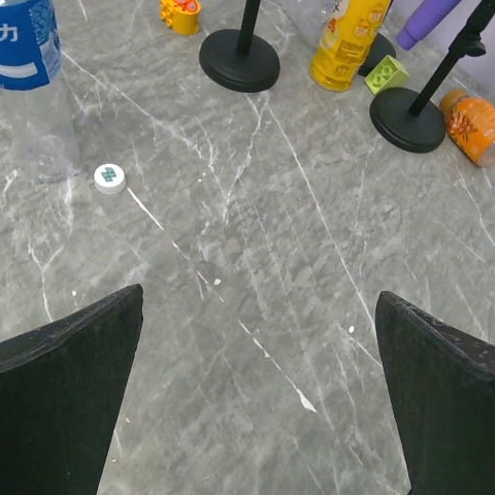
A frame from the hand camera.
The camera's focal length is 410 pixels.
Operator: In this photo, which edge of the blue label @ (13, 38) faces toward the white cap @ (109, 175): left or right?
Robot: right
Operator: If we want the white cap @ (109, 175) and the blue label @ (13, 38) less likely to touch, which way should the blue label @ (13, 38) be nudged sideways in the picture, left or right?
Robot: left
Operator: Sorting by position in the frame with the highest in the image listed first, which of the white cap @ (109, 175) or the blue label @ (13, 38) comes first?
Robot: the blue label
